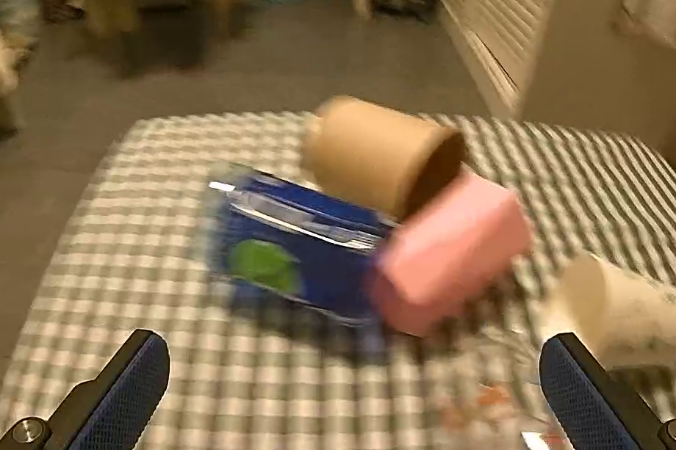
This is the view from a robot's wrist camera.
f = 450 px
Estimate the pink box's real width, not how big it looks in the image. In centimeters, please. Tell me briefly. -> About 6.0 cm across.
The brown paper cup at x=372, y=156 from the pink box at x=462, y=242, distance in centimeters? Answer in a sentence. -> That's roughly 7.7 cm.
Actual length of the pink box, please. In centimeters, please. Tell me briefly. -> Roughly 10.7 cm.
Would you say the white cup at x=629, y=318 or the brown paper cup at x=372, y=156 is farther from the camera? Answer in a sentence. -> The brown paper cup sits farther back.
